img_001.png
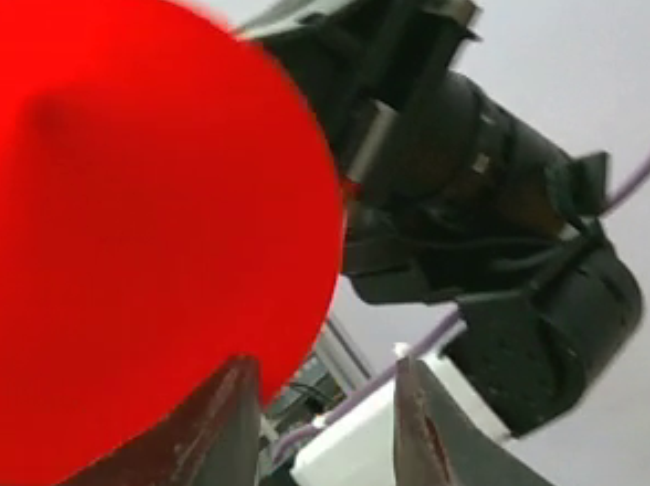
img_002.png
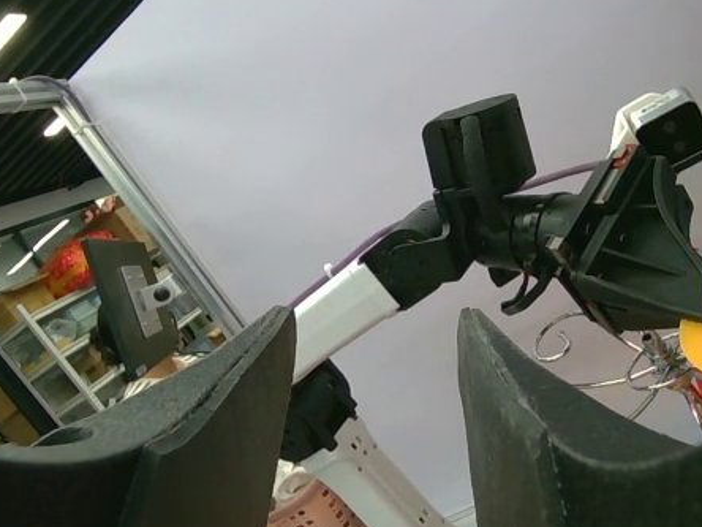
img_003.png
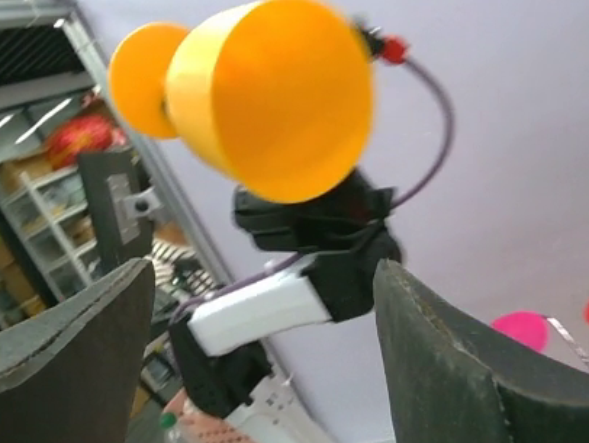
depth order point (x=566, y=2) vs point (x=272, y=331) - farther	point (x=566, y=2)
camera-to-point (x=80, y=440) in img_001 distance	14.4 cm
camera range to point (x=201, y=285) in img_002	100.6 cm
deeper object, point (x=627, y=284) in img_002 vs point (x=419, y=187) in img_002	point (x=419, y=187) in img_002
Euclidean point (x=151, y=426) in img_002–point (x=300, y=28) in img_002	83.4 cm
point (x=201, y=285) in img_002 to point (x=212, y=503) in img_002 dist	94.2 cm
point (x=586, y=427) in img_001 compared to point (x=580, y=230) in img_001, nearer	point (x=580, y=230) in img_001
